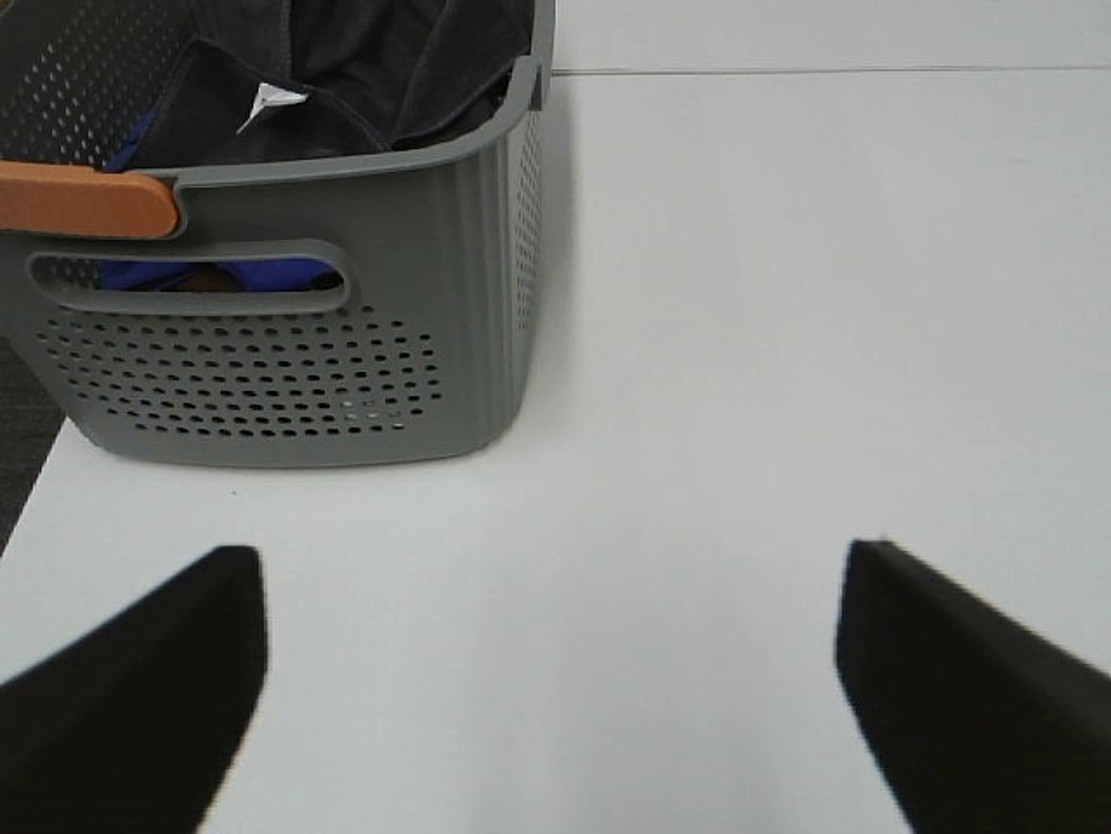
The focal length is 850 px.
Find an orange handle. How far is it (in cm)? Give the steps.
Pixel: (87, 198)
Opposite edges: (87, 237), (91, 167)
Size in pixels = √((91 − 87)² + (237 − 167)²) = 70 px
Actual size ≈ 2.5 cm
Distance = focal length × actual size ÷ size in pixels = 850 × 2.5 ÷ 70 = 30.4 cm
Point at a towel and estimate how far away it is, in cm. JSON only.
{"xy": [374, 72], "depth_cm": 55.1}
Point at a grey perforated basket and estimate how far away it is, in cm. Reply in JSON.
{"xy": [297, 372], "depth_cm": 37.7}
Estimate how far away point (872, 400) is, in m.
0.471
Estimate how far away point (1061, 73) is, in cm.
69.5
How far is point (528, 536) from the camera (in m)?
0.417
